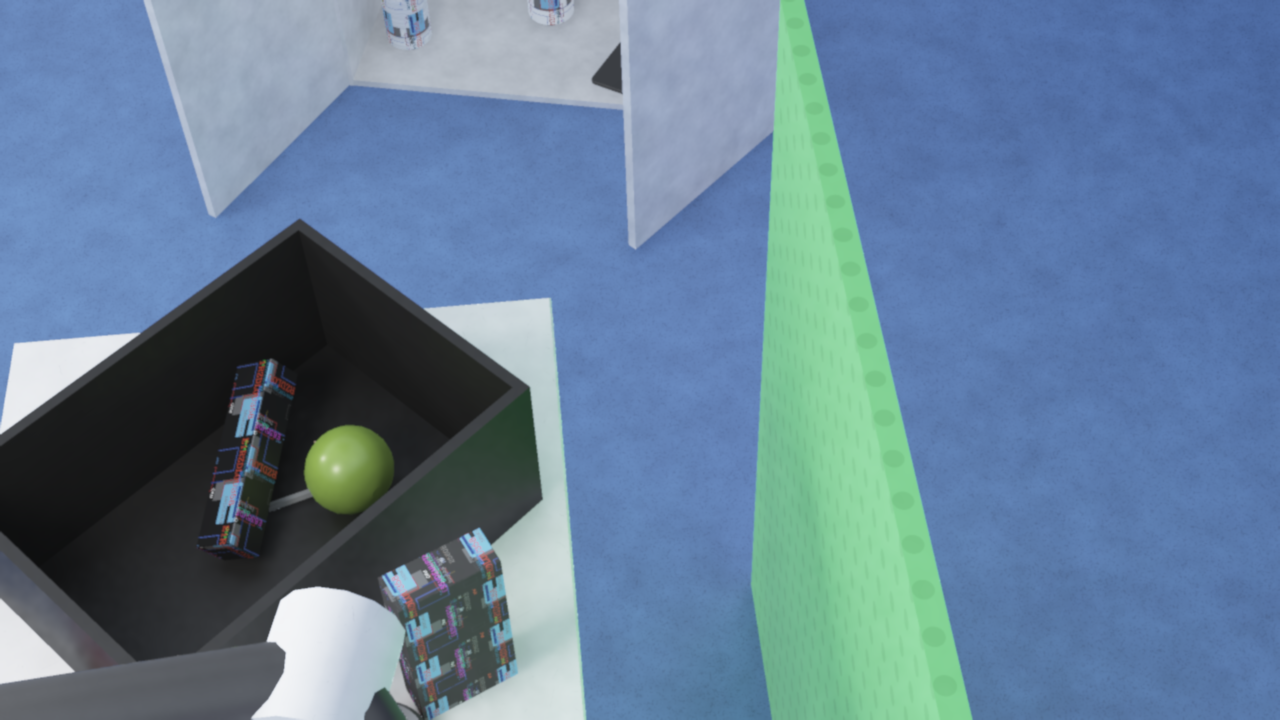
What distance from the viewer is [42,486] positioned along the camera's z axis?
155.9 centimetres

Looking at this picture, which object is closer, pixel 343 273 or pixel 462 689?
pixel 462 689

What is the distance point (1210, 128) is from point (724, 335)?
0.877 metres

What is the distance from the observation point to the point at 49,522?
159.2 centimetres

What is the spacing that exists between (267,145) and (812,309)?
4.840 ft

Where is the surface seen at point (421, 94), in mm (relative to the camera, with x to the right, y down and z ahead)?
(-355, -431, 2891)

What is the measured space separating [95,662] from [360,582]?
8.63 inches

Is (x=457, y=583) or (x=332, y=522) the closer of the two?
(x=457, y=583)

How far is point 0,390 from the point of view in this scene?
2.524 meters

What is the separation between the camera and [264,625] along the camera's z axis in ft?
4.586

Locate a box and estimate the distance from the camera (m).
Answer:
[247,461], 1.597 m

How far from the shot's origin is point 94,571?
1.609 metres

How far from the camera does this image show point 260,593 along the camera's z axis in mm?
1591

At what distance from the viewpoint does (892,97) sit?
9.390ft

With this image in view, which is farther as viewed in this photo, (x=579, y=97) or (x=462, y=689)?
(x=579, y=97)

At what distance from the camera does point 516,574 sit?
1601 mm

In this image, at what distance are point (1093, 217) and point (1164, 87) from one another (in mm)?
325

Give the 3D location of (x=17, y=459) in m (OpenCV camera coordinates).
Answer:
(-0.530, 0.085, 1.517)
